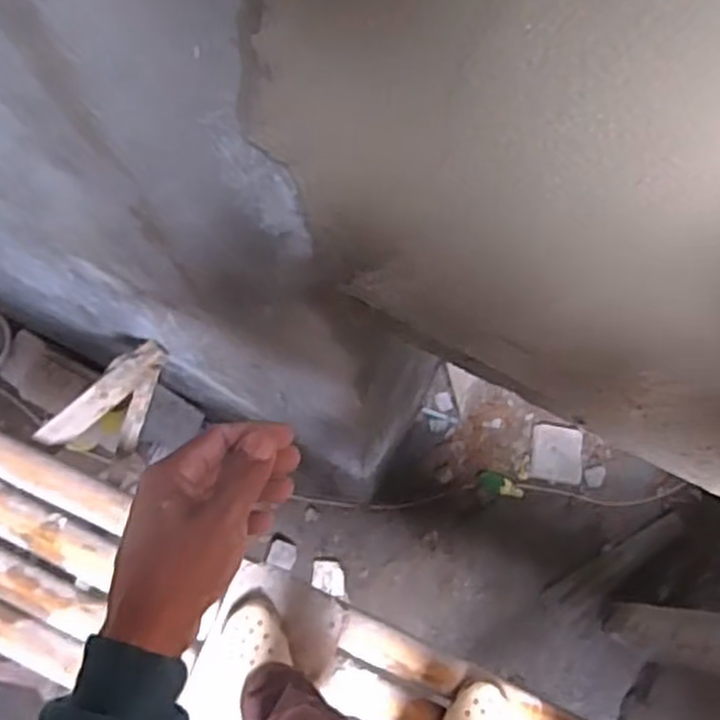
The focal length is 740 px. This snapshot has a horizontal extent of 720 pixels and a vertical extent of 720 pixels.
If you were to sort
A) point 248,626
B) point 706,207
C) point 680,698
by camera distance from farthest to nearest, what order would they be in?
point 680,698 > point 248,626 > point 706,207

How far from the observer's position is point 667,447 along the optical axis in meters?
0.644

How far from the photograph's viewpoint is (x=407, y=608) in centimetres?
261.1

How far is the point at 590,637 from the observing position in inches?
97.94

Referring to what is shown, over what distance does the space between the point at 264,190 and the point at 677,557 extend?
2.387 metres

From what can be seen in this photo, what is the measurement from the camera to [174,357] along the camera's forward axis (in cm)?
151.1

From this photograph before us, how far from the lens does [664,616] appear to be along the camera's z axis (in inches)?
92.36

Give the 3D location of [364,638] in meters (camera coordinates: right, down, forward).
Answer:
(0.008, 0.464, 1.247)

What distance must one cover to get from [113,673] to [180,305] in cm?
77.2

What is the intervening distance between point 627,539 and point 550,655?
481 millimetres

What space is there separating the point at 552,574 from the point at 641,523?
0.357m

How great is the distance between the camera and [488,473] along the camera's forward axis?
8.802 feet

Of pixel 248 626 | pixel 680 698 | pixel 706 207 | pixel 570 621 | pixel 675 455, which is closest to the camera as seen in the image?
pixel 706 207

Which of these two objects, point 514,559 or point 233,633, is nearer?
point 233,633

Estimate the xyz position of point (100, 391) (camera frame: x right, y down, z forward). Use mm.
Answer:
(-494, 59, 1431)

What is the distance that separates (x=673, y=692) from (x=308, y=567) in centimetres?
121.9

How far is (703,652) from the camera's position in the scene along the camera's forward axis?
7.320 feet

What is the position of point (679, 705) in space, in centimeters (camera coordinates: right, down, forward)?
(98.2, 106.0, 226.9)

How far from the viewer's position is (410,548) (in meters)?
2.641

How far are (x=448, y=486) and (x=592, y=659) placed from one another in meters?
0.739

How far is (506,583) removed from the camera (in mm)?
2648

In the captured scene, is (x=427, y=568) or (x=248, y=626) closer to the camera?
(x=248, y=626)

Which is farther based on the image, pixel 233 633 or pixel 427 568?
pixel 427 568
